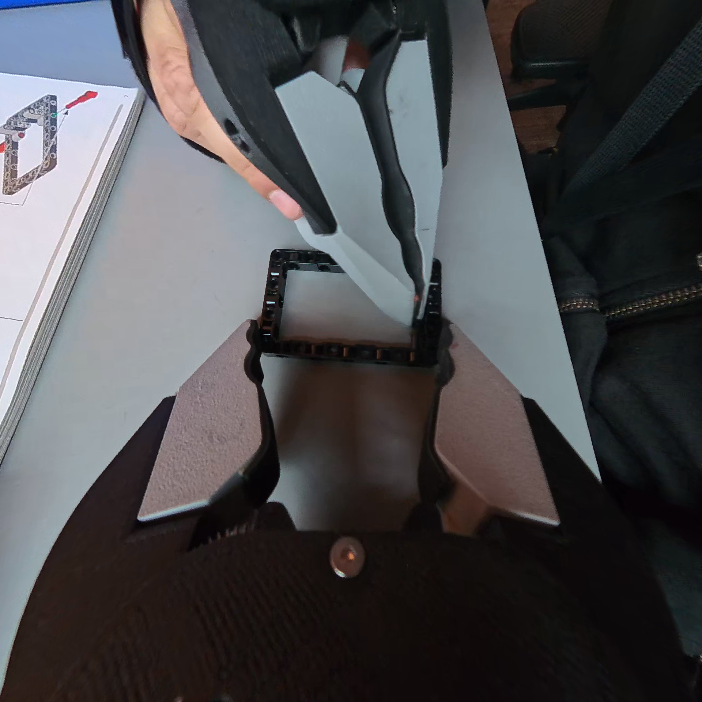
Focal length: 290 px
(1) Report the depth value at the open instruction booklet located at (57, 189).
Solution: 16.5 cm
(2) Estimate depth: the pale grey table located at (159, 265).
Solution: 15.9 cm
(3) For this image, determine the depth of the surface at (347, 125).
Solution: 9.2 cm
